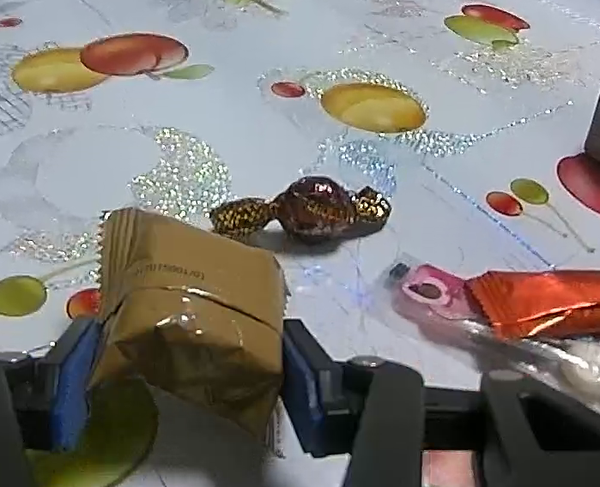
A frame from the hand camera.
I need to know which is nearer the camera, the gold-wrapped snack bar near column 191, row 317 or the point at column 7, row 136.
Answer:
the gold-wrapped snack bar near column 191, row 317
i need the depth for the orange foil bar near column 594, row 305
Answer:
approximately 20.0 cm
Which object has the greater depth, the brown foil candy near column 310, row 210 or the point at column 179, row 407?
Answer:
the brown foil candy near column 310, row 210
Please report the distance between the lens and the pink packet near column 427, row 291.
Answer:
approximately 21.4 cm
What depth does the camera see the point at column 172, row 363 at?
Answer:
approximately 13.3 cm
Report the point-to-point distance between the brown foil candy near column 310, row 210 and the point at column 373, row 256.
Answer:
approximately 3.1 cm
